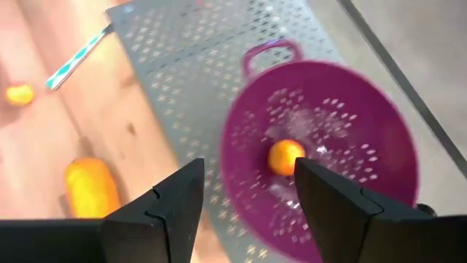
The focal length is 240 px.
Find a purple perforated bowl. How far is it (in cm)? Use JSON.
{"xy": [309, 102], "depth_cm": 22.3}
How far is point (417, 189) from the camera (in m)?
0.17
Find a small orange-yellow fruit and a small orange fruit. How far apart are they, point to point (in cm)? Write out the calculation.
Small orange-yellow fruit: pixel (18, 93), depth ≈ 33.1 cm
Small orange fruit: pixel (286, 150), depth ≈ 20.6 cm
Offset across the image ≈ 35.4 cm
Depth offset = 33.1 - 20.6 = 12.5 cm
Straight-line distance = sqrt(offset across the image^2 + depth offset^2) = sqrt(35.4^2 + 12.5^2) = 37.5 cm
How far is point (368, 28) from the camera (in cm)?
151.9
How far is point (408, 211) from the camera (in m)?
0.06
